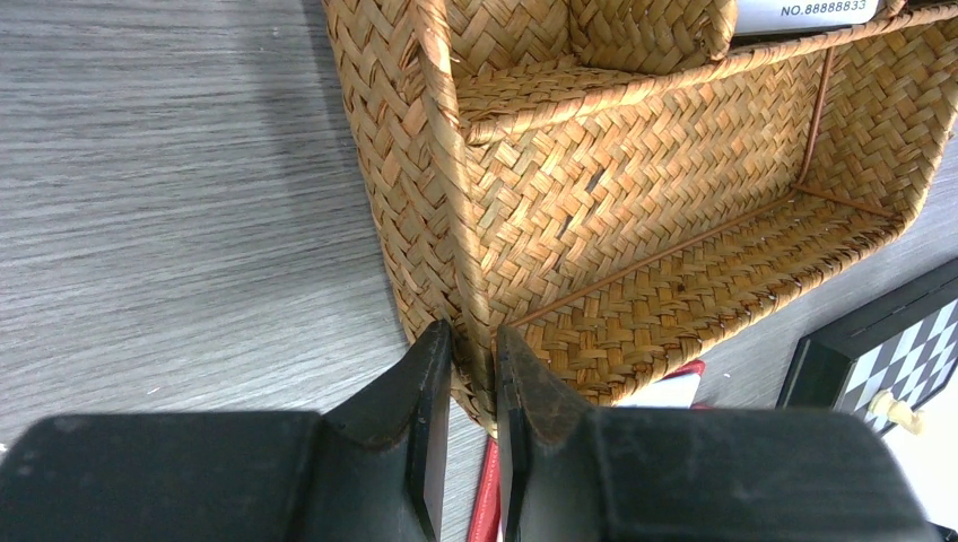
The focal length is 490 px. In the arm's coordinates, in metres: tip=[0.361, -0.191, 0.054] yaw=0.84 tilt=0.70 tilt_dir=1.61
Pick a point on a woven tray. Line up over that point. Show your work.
Woven tray: pixel (617, 208)
Going straight down, the gripper lands at: (415, 286)
Error right in the picture ≈ 0.095 m
Error up in the picture ≈ 0.017 m
Picture right, in the arm's axes = (cos(yaw), sin(yaw)) = (cos(0.84), sin(0.84)) = (0.667, 0.745)
Picture up, in the arm's axes = (-sin(yaw), cos(yaw)) = (-0.745, 0.667)
Move = error right × picture right + error up × picture up = 0.095 × (0.667, 0.745) + 0.017 × (-0.745, 0.667) = (0.051, 0.082) m
New position = tip + move = (0.361, -0.191) + (0.051, 0.082) = (0.412, -0.109) m
Distance to move = √(0.051² + 0.082²) = 0.097 m
Lined up to begin with (within 0.02 m)? 0.097 ≥ 0.02, so no
